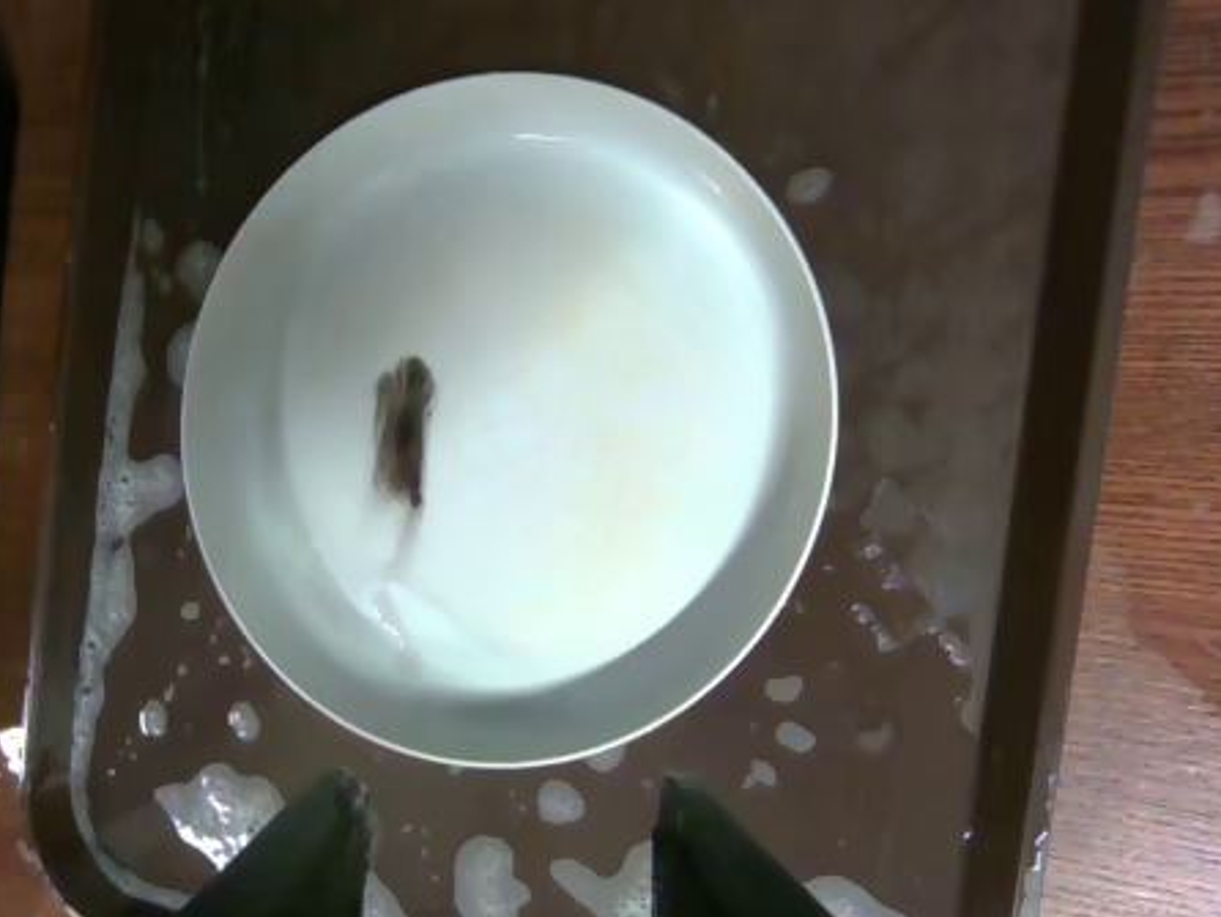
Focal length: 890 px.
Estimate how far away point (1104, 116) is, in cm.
21.4
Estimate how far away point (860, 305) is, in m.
0.231
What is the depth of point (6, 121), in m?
0.314
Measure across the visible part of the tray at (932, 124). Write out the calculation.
True size ≈ 31.0 cm
Edge pixels: (58, 418), (1090, 518)
Apparent size = √((1090 − 58)² + (518 − 418)²) = 1037 px
